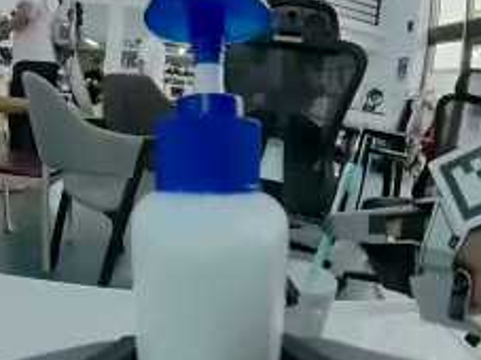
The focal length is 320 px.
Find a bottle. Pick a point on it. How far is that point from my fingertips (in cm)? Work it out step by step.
Where the fingertips would meet: at (221, 326), depth ≈ 11.0 cm
Bottle: at (210, 240), depth ≈ 8.1 cm
Ahead = object depth − fingertip depth = 8.1 − 11.0 = -2.9 cm
Right of the fingertips ≈ -0.5 cm
Down from the fingertips ≈ -3.8 cm
Straight-line distance = √(ahead² + right² + down²) = √((-2.9)² + (-0.5)² + (-3.8)²) = 4.8 cm
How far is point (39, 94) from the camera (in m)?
0.792
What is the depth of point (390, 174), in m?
1.326
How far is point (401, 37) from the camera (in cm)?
479.3
